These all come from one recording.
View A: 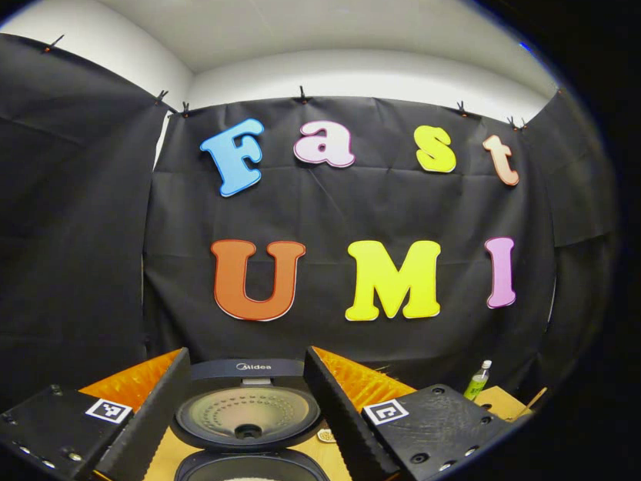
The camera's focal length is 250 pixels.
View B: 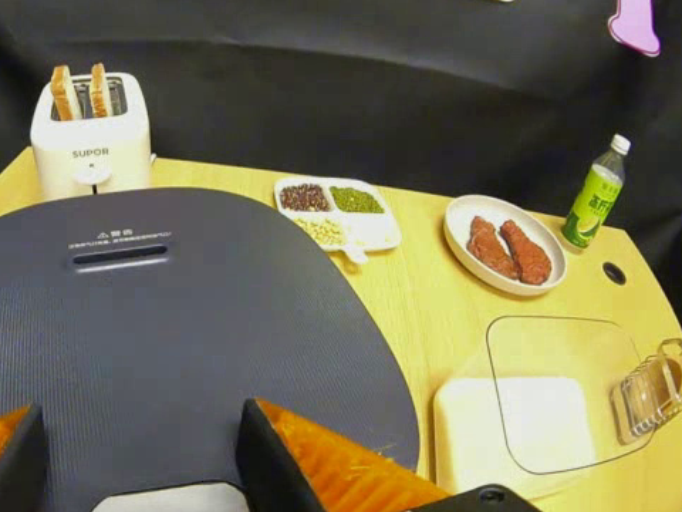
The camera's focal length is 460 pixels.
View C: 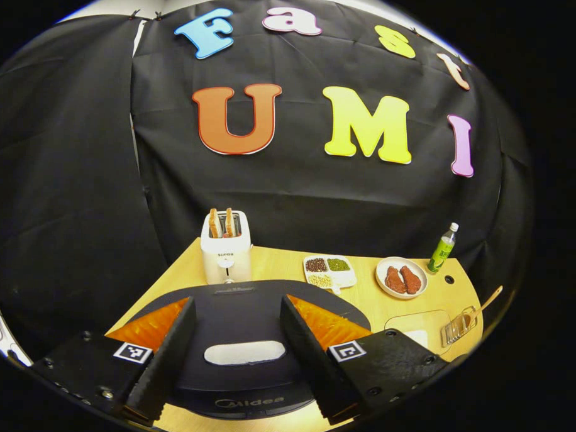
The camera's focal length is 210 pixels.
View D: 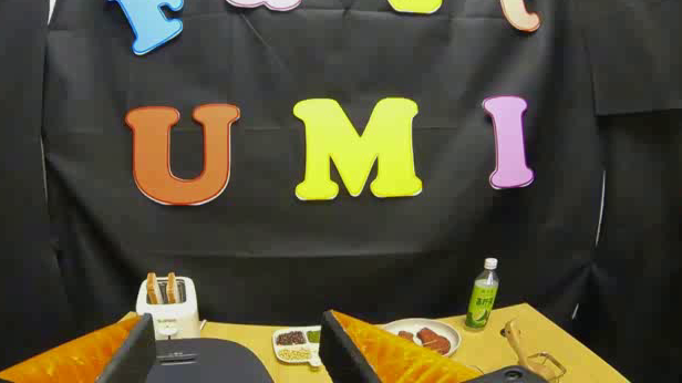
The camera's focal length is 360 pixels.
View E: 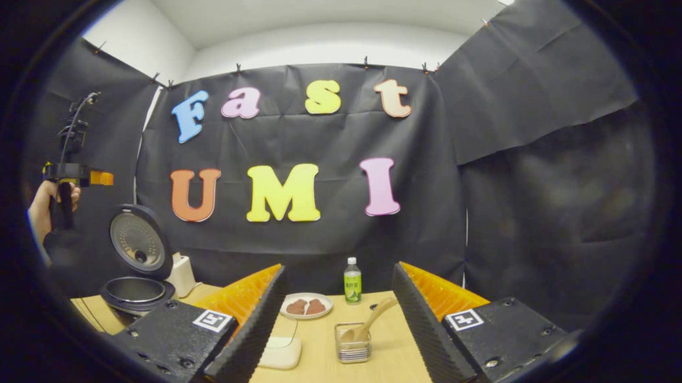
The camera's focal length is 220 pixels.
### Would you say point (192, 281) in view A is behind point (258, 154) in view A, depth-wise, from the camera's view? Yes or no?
no

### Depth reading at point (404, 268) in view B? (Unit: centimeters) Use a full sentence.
From where the picture was taken, point (404, 268) in view B is about 55.5cm away.

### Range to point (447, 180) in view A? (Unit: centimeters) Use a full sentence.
Seen from the camera, point (447, 180) in view A lies at a depth of 85.9cm.

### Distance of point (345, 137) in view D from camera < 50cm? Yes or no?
no

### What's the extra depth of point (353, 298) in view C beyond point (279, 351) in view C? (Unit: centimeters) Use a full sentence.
From the viewpoint, point (353, 298) in view C is farther than point (279, 351) in view C by approximately 37.4cm.

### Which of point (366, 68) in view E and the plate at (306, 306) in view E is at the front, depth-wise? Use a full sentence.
Depth-wise, of point (366, 68) in view E and the plate at (306, 306) in view E, the nearer is the plate at (306, 306) in view E.

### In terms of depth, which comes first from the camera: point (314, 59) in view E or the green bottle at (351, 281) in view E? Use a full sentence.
Comparing point (314, 59) in view E and the green bottle at (351, 281) in view E, the smaller distance from the camera belongs to the green bottle at (351, 281) in view E.

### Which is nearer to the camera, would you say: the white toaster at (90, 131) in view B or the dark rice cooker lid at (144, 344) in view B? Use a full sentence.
Depth-wise, of the white toaster at (90, 131) in view B and the dark rice cooker lid at (144, 344) in view B, the nearer is the dark rice cooker lid.

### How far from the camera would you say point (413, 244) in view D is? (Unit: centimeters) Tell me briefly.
The depth at point (413, 244) in view D is 97.4cm.

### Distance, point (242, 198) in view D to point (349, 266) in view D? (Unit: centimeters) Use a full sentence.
Point (349, 266) in view D lies at a distance from point (242, 198) in view D of about 35.9cm.

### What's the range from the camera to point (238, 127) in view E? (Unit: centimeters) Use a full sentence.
The estimated depth of point (238, 127) in view E from the camera is 98.4cm.

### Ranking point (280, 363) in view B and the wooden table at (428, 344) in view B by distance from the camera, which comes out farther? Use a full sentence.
Depth comparison of point (280, 363) in view B and the wooden table at (428, 344) in view B: the farther is the wooden table at (428, 344) in view B.

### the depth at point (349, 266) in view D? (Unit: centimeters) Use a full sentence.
Along the camera's viewing axis, point (349, 266) in view D is 95.3cm out.

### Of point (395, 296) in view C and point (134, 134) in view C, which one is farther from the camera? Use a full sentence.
Measured from the camera, the farther of point (134, 134) in view C and point (395, 296) in view C is point (134, 134) in view C.

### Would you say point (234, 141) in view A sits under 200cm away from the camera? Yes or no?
yes

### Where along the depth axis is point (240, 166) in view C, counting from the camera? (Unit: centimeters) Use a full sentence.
Point (240, 166) in view C appears at a camera distance of 68.1cm.

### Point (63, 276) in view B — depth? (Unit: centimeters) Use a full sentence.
Along the camera's viewing axis, point (63, 276) in view B is 16.4cm out.

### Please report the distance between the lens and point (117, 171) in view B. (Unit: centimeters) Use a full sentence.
Point (117, 171) in view B lies at roughly 38.6cm from the camera.

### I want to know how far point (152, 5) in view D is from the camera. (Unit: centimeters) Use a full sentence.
From the lens, point (152, 5) in view D is about 78.8cm away.

